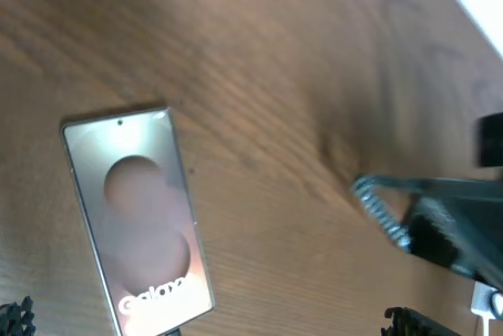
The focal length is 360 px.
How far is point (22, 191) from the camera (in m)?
0.223
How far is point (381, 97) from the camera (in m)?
0.417
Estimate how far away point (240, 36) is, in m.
0.307
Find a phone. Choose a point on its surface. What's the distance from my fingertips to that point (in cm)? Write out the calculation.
Where the fingertips would meet: pixel (214, 328), depth ≈ 9.5 cm
Phone: pixel (122, 145), depth ≈ 24.5 cm
Ahead = object depth − fingertip depth = 24.5 − 9.5 = 15.0 cm
Right of the fingertips ≈ -6.4 cm
Down from the fingertips ≈ -7.1 cm
Total distance = √(ahead² + right² + down²) = √(15.0² + (-6.4)² + (-7.1)²) = 17.8 cm
